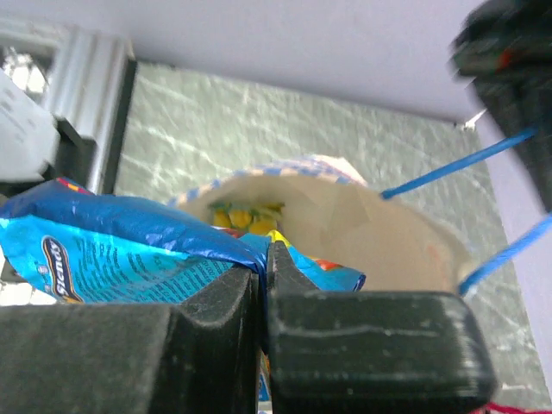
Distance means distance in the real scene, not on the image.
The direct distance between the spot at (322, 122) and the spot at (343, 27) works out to 16.0 centimeters.
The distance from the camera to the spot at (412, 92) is 67.5 centimeters.
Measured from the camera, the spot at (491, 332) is 56.7 centimeters away.
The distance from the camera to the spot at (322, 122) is 62.0 centimeters.
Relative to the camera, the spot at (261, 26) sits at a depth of 53.0 centimeters.
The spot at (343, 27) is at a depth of 53.4 centimeters.
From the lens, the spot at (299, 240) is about 49.2 centimeters away.
